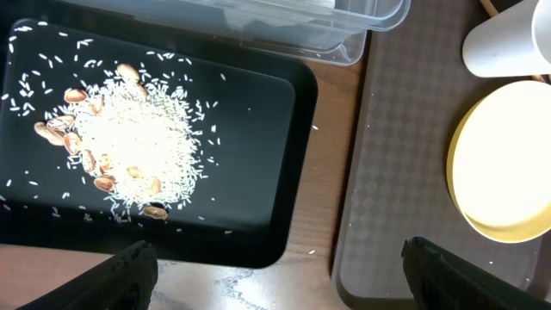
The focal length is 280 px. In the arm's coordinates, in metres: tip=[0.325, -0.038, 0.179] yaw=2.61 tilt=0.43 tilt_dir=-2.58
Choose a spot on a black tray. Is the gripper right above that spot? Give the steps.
Black tray: at (264, 95)
Going straight down, the gripper lands at: (237, 175)
Offset right in the picture ≈ 0.026 m
Offset up in the picture ≈ 0.079 m
Picture right, in the arm's axes = (cos(yaw), sin(yaw)) = (cos(2.61), sin(2.61)) = (-0.862, 0.507)
Picture up, in the arm's axes = (-sin(yaw), cos(yaw)) = (-0.507, -0.862)
Move = offset right × picture right + offset up × picture up = 0.026 × (-0.862, 0.507) + 0.079 × (-0.507, -0.862) = (-0.062, -0.055) m
New position = tip + move = (0.325, -0.038) + (-0.062, -0.055) = (0.263, -0.093) m
Distance to move = √((-0.062)² + (-0.055)²) = 0.083 m
Lined up (within 0.02 m)? 0.083 ≥ 0.02, so no
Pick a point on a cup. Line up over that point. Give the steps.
Cup: at (508, 44)
Going straight down, the gripper lands at: (237, 175)
Offset right in the picture ≈ 0.238 m
Offset up in the picture ≈ 0.124 m
Picture right, in the arm's axes = (cos(yaw), sin(yaw)) = (cos(2.61), sin(2.61)) = (-0.862, 0.507)
Picture up, in the arm's axes = (-sin(yaw), cos(yaw)) = (-0.507, -0.862)
Move = offset right × picture right + offset up × picture up = 0.238 × (-0.862, 0.507) + 0.124 × (-0.507, -0.862) = (-0.268, 0.014) m
New position = tip + move = (0.325, -0.038) + (-0.268, 0.014) = (0.057, -0.024) m
Distance to move = √((-0.268)² + 0.014²) = 0.268 m
Lined up before moving (within 0.02 m)? 0.268 ≥ 0.02, so no
